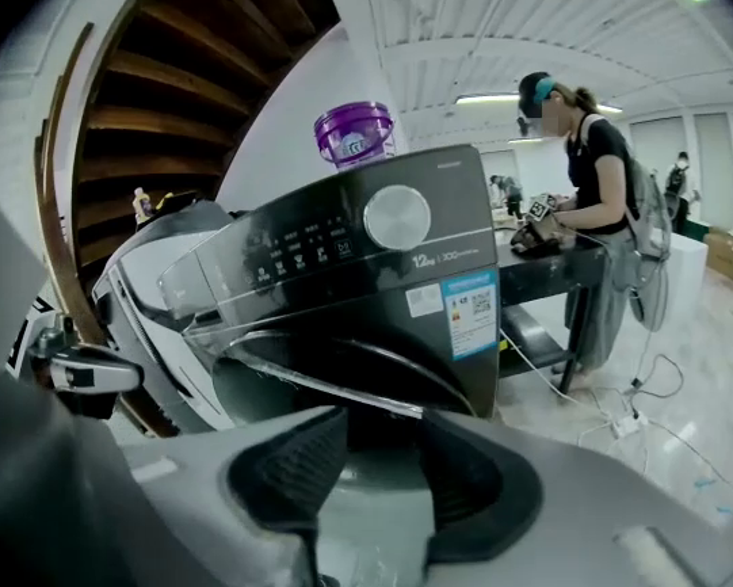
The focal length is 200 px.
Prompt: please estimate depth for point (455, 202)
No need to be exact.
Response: 19 cm.

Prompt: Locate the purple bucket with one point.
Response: (354, 130)

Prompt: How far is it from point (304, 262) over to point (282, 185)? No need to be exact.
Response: 173 cm.

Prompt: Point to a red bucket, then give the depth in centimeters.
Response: No red bucket visible.

